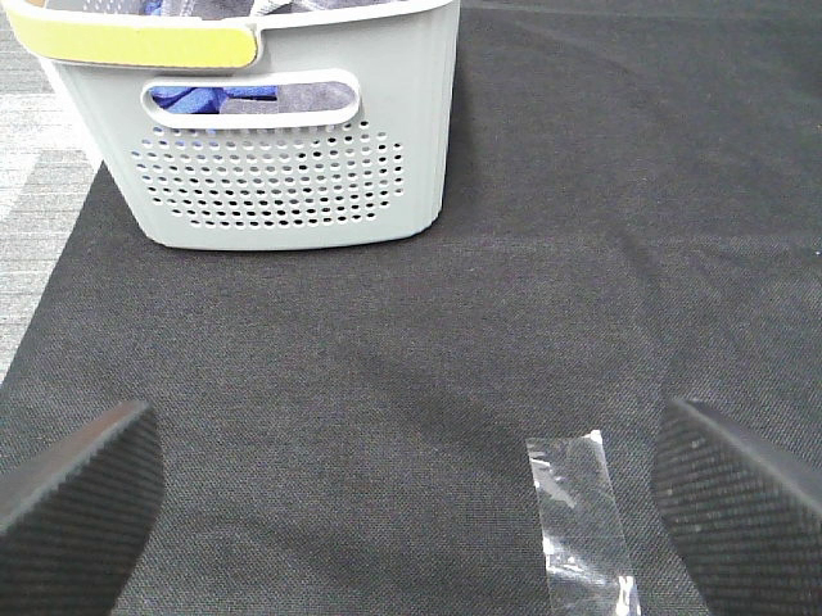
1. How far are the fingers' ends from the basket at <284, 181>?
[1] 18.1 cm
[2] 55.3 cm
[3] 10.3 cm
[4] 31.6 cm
4
